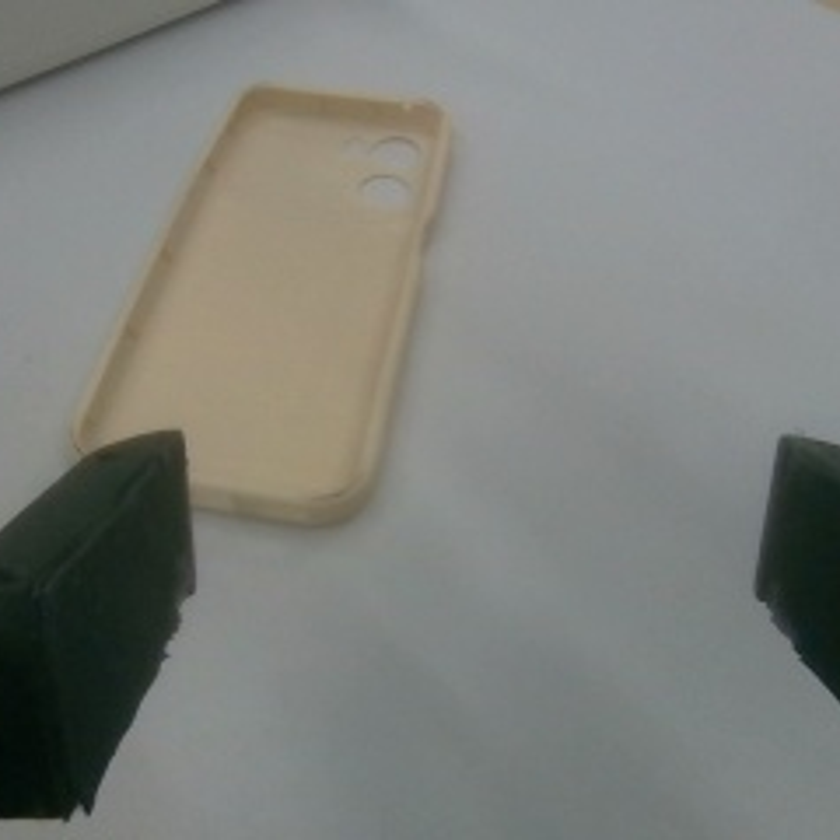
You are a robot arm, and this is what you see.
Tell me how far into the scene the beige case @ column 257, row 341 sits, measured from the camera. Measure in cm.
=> Estimated at 22.7 cm.
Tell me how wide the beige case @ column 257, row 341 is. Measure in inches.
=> 3.3 in wide.
